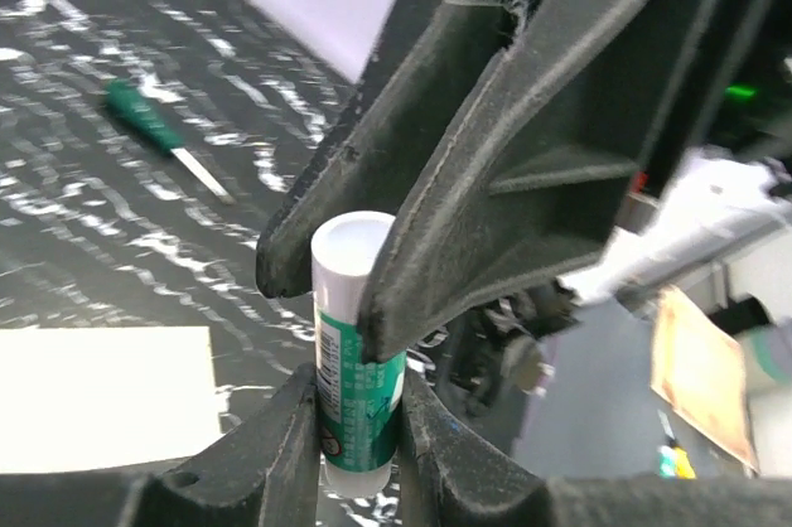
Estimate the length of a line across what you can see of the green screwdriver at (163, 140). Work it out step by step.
Actual size ~ 15.1 cm
Edges: (107, 85), (223, 200)
Size in pixels = sqrt((223 - 107)**2 + (200 - 85)**2) = 163 px
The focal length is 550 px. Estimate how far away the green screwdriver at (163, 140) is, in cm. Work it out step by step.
Distance from the camera = focal length * actual size / size in pixels = 550 * 15.1 / 163 = 51.0 cm
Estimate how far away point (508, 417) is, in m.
0.640
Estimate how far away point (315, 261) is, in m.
0.093
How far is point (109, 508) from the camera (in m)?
0.032
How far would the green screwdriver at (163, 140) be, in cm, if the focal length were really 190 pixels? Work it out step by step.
Distance from the camera = focal length * actual size / size in pixels = 190 * 15.1 / 163 = 17.6 cm
